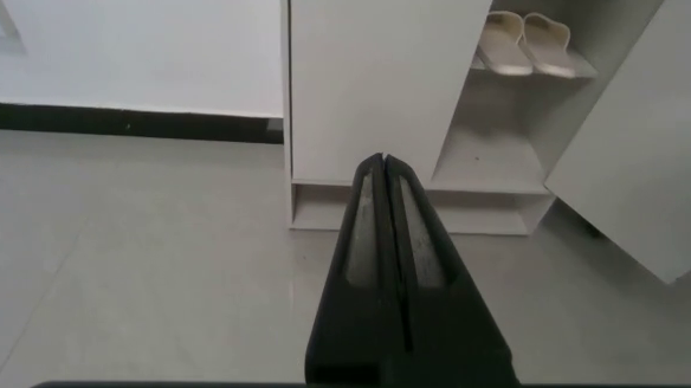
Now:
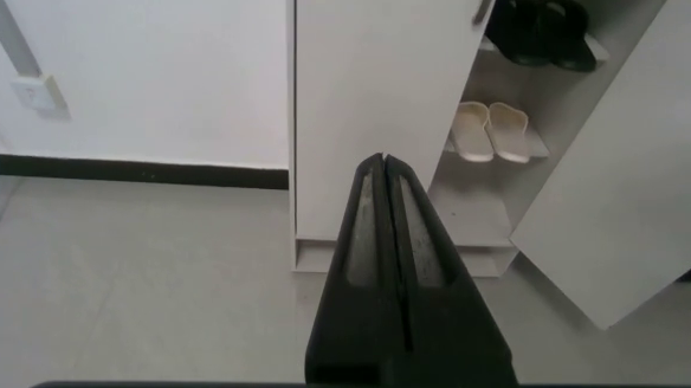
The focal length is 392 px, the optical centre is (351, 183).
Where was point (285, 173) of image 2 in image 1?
[280, 122]
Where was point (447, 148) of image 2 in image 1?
[475, 64]
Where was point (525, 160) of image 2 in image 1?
[571, 75]
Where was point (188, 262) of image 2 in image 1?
[166, 219]
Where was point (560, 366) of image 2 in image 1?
[608, 332]
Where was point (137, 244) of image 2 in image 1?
[107, 200]
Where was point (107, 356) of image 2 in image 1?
[63, 325]
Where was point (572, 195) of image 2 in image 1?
[630, 115]
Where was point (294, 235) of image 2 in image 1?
[289, 178]
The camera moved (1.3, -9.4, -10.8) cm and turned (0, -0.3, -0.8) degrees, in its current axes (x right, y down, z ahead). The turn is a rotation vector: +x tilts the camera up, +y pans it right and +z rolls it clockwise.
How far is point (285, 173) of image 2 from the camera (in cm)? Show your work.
In image 1: (280, 122)
Lens distortion: small
Corrected for the turn = (280, 122) rotated by (0, 0.3, 0.8) degrees = (283, 121)
Parallax in y = 121 - 173 = -52 px
Pixels from centre = 121 - 183 = -62 px
Depth = (focal length * move down - pixels from centre * move ahead) / parallax = (392 * (-9.4) - (-62) * (-10.8)) / (-52) = (-3684.8 - 669.6) / (-52) = -4354.4 / (-52) = 83.7 cm
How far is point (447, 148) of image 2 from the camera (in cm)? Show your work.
In image 1: (475, 64)
Lens distortion: small
Corrected for the turn = (475, 64) rotated by (0, 0.3, 0.8) degrees = (479, 66)
Parallax in y = 66 - 148 = -82 px
Pixels from centre = 66 - 183 = -117 px
Depth = (focal length * move down - pixels from centre * move ahead) / parallax = (392 * (-9.4) - (-117) * (-10.8)) / (-82) = (-3684.8 - 1263.6) / (-82) = -4948.4 / (-82) = 60.3 cm
